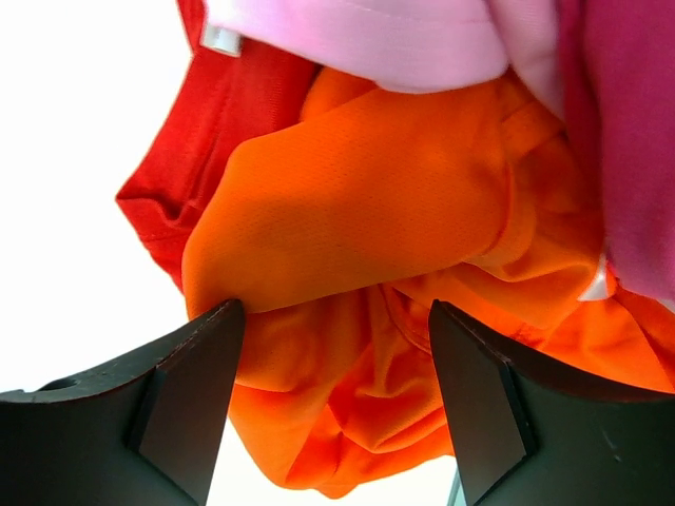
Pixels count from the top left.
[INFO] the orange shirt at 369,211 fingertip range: 4.5 centimeters
